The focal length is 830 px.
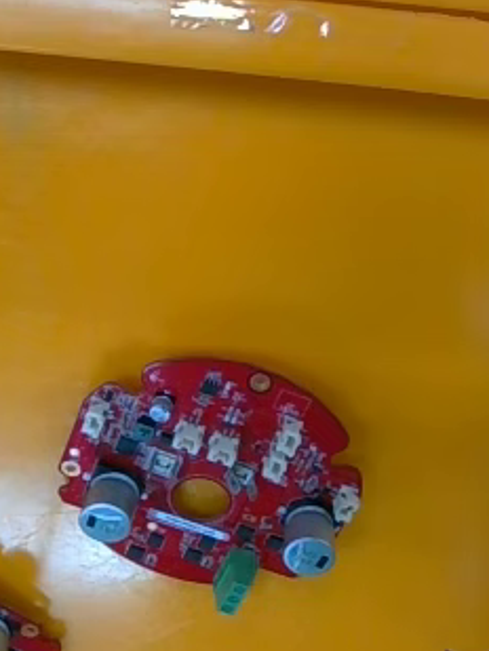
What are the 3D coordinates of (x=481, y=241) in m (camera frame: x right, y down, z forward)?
(0.069, -0.025, 0.239)

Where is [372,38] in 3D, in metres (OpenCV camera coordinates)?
(0.025, -0.055, 0.157)

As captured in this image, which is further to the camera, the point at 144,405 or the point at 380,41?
the point at 144,405

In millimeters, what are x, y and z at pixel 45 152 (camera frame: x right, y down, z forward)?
(-55, -48, 230)

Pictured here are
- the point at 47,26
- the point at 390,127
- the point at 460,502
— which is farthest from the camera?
the point at 460,502

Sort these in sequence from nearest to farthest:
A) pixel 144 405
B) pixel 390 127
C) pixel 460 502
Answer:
1. pixel 390 127
2. pixel 144 405
3. pixel 460 502

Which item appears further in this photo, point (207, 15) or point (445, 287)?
point (445, 287)

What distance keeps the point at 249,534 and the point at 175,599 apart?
0.043 m

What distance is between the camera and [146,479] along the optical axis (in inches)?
10.27

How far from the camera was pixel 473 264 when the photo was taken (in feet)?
0.794

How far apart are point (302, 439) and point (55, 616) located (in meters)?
0.114

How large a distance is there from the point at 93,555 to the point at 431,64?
0.197 m

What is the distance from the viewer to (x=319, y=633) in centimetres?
29.5

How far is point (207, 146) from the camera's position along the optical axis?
0.229 m

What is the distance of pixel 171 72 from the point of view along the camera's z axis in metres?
0.221

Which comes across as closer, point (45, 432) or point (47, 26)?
point (47, 26)

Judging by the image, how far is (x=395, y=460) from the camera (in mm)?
268

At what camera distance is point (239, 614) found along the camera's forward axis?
292 mm

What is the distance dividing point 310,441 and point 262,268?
54 mm

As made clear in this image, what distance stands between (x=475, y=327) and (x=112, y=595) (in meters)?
0.152

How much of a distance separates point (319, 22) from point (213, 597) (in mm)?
202

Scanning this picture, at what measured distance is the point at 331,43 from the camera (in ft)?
0.516

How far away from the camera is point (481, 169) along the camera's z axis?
23.1 cm
